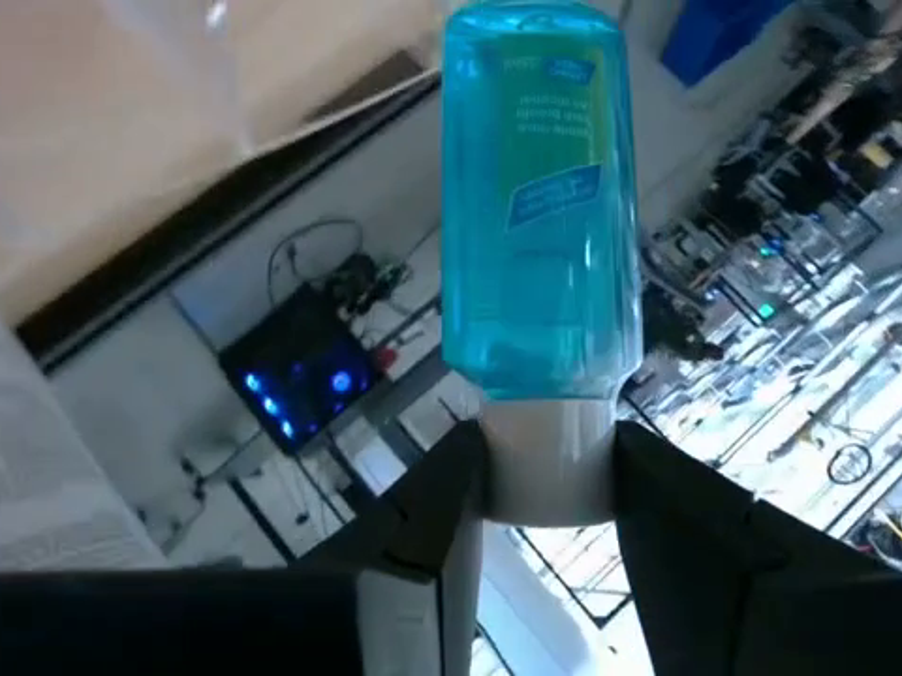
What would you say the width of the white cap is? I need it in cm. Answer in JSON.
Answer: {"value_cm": 1.9}
